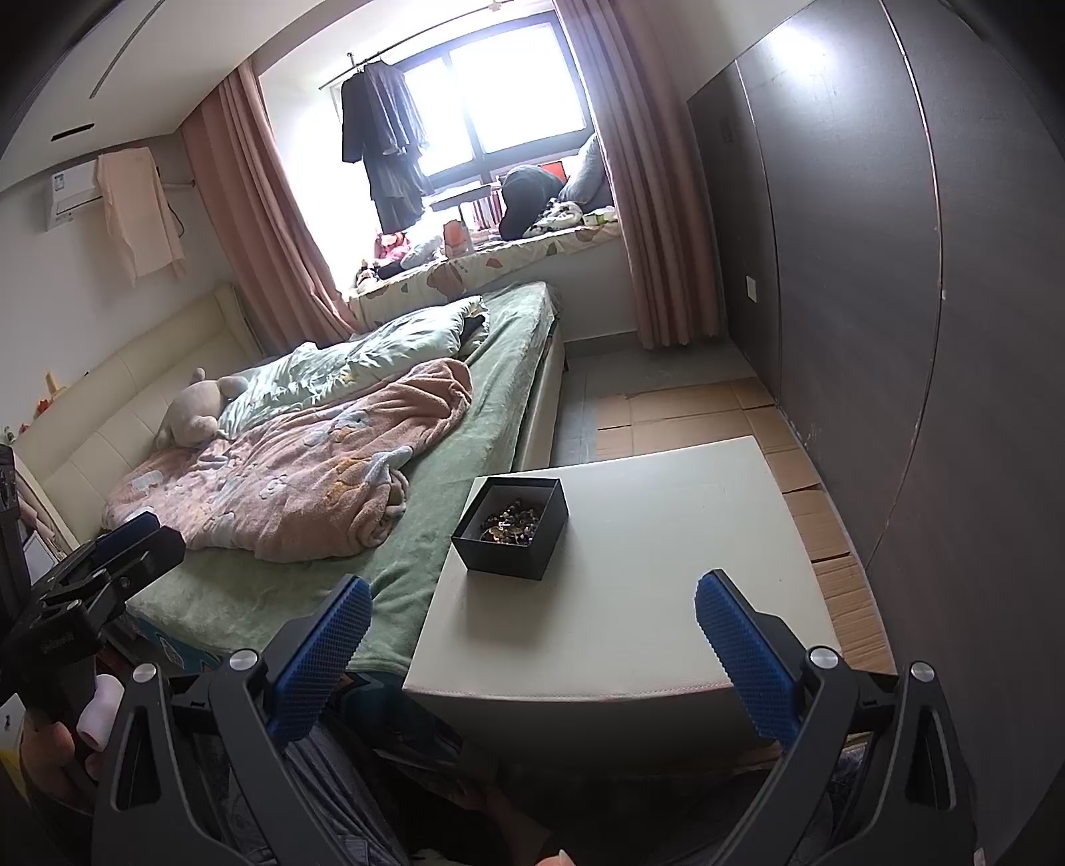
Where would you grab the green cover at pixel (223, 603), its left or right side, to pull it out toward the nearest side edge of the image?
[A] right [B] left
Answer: B
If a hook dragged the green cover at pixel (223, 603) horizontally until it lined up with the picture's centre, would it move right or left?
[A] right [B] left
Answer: A
